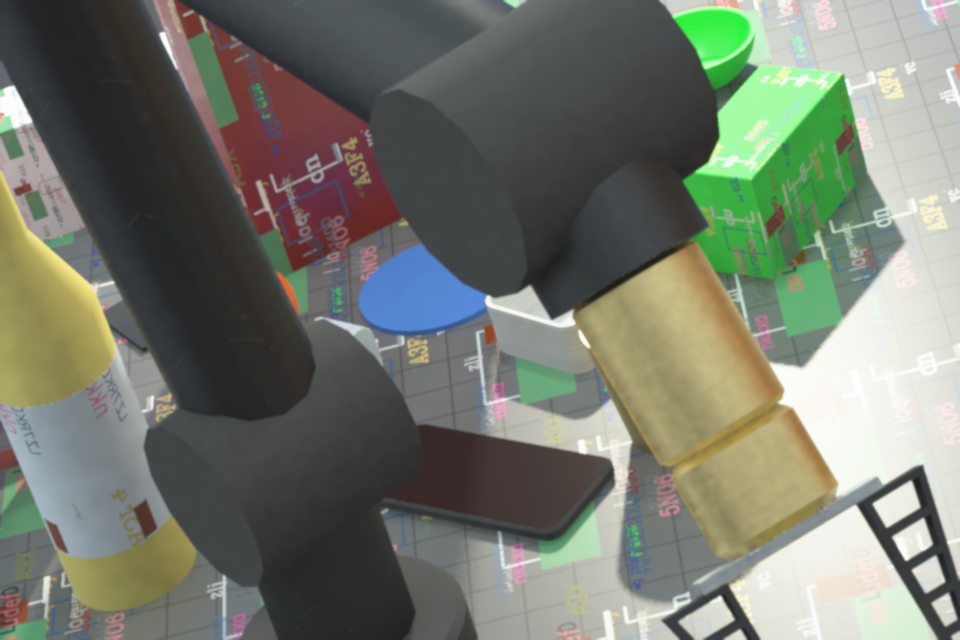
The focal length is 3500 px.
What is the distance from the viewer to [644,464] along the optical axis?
6.619ft

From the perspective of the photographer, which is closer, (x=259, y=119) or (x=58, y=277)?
(x=58, y=277)

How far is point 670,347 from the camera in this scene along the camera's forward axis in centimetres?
143.3

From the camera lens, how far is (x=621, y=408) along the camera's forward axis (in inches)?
79.07

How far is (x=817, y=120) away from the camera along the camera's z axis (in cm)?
215.1

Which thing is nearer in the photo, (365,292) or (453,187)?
(453,187)

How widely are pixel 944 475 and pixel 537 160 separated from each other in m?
0.596

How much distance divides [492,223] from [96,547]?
2.129ft

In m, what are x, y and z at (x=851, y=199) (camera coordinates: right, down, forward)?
(0.232, -0.075, 2.189)

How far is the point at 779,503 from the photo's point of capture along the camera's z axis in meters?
1.442

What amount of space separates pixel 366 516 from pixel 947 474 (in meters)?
0.332

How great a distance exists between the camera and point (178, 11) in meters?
2.178

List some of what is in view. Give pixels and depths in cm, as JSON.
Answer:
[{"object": "coaster", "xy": [417, 296], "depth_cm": 222.2}]

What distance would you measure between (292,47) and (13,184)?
90.5 centimetres

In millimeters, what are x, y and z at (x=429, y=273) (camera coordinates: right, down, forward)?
(-32, -30, 2241)

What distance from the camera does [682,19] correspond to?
7.795 ft

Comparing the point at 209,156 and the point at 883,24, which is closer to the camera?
the point at 209,156

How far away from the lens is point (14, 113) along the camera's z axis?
2.381 meters
